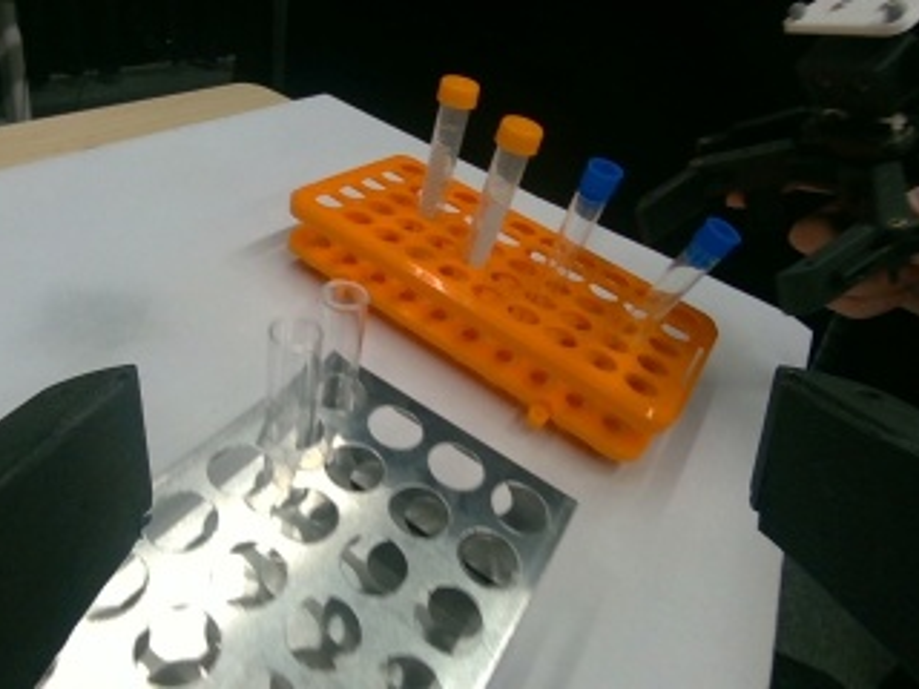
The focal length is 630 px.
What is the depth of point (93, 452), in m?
0.072
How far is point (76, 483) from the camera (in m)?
0.069
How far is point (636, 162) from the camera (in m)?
1.130
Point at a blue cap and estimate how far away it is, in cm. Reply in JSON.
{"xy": [601, 173], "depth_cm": 28.0}
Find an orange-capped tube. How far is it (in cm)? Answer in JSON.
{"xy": [518, 136], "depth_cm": 29.6}
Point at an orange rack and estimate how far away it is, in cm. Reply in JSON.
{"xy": [538, 328], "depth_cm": 31.9}
